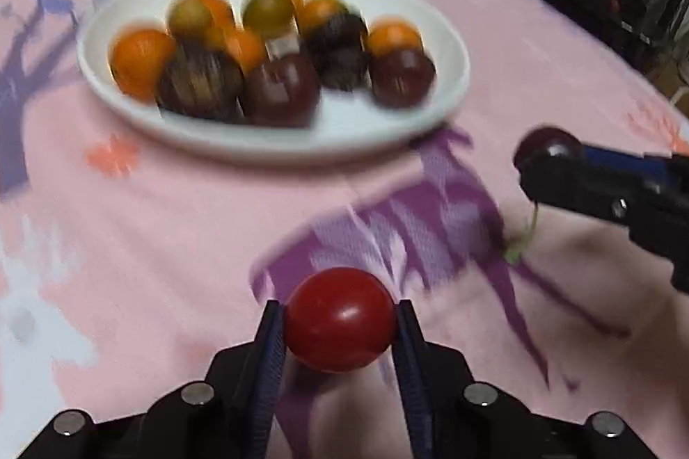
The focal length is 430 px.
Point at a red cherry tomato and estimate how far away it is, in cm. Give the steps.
Pixel: (340, 318)
Endpoints: (283, 320), (397, 320)
Apparent span = 397 - 283 = 114 px
Actual span ≈ 3.0 cm
Distance = focal length · actual span / apparent span = 430 · 3.0 / 114 = 11.3 cm
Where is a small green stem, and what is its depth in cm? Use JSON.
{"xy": [525, 238], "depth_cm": 21.4}
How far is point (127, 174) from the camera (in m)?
0.20
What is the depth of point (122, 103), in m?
0.18
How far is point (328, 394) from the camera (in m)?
0.15
